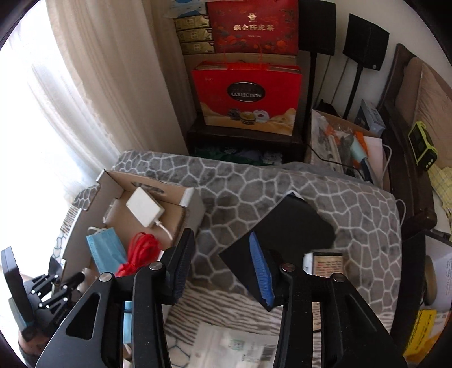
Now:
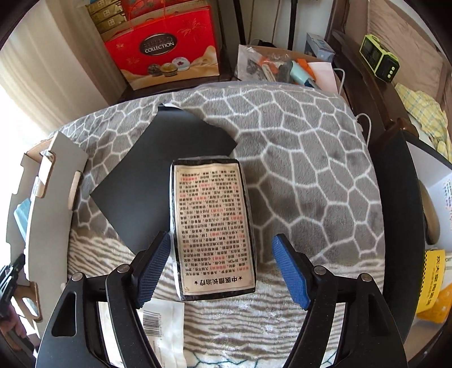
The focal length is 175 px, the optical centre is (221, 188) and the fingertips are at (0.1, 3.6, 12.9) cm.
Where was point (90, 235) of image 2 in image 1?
[211, 287]
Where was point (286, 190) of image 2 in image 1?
[356, 270]
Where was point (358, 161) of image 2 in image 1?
[394, 252]
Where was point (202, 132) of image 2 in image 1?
[319, 226]
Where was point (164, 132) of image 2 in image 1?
[292, 218]
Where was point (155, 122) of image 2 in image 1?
[283, 205]
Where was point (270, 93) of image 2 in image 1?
[355, 195]
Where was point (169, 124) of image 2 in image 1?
[296, 211]
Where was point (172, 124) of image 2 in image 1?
[298, 213]
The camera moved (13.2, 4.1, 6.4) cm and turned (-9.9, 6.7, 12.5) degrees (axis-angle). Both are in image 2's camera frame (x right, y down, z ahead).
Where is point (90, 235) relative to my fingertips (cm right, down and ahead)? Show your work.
In image 1: (211, 287)
Lens distortion: too large to triangulate
Estimated depth ≈ 14.7 cm
Right of the camera ≈ -14.6 cm
Down from the camera ≈ 5.2 cm
From the fingertips = (right, down, depth) - fingertips = (-14.6, 5.2, 14.7) - (0.1, 3.6, 12.9) = (-14.7, 1.6, 1.8) cm
Between the fingers? no
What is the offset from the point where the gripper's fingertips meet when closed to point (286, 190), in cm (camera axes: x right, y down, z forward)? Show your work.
In image 1: (356, 270)
Lens distortion: too large to triangulate
Estimated depth ≈ 14.3 cm
Right of the camera ≈ 5.5 cm
Down from the camera ≈ 0.2 cm
From the fingertips = (right, down, depth) - fingertips = (5.5, 0.2, 14.3) - (0.1, 3.6, 12.9) = (5.4, -3.4, 1.4) cm
Between the fingers? no
